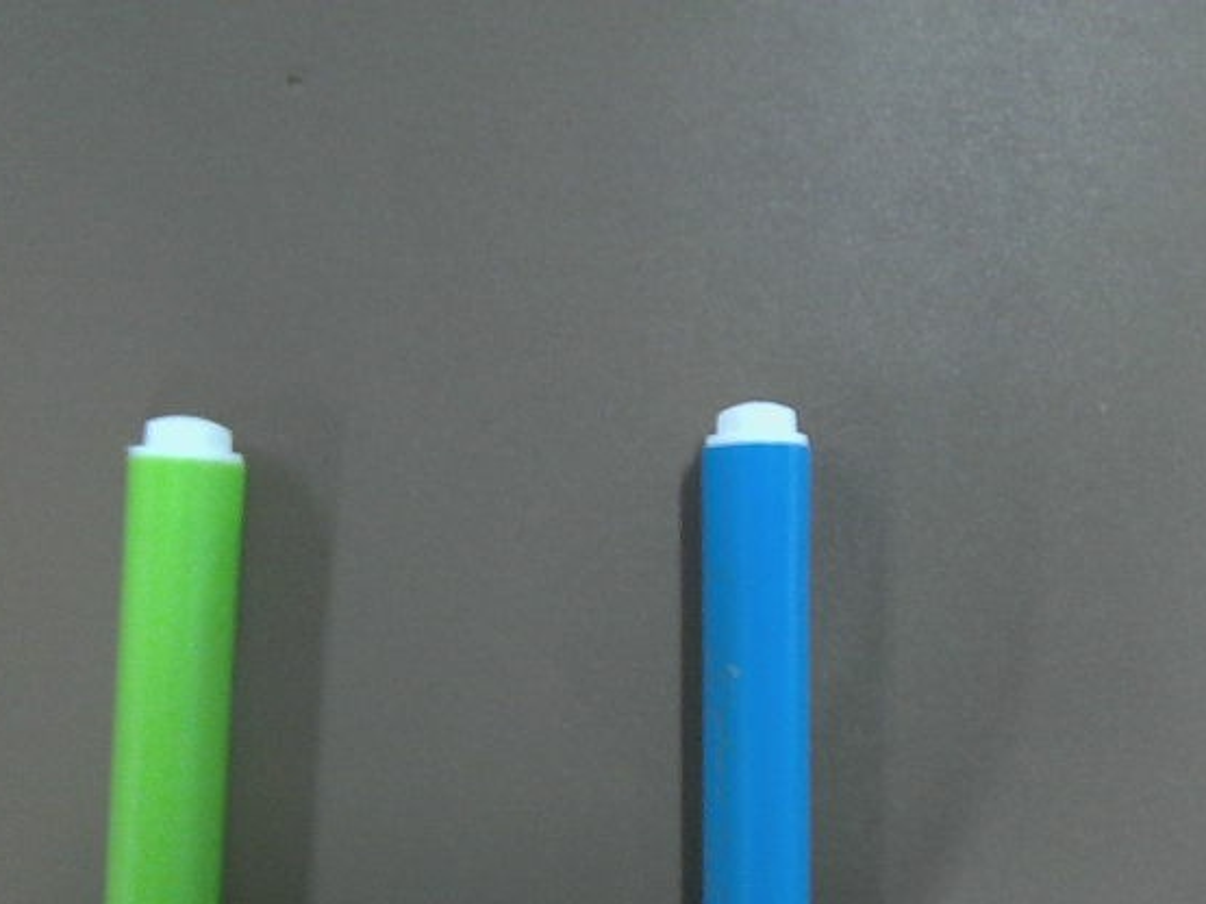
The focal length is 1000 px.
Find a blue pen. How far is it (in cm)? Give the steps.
Position in the image: (757, 461)
Edges: (705, 722), (807, 722)
Size in pixels = 807 − 705 = 102 px
Physical size ≈ 1.5 cm
Distance = focal length × physical size ÷ size in pixels = 1000 × 1.5 ÷ 102 = 14.7 cm
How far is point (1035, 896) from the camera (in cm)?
15.4
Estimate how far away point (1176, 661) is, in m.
0.155
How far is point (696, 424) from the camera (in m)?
0.155
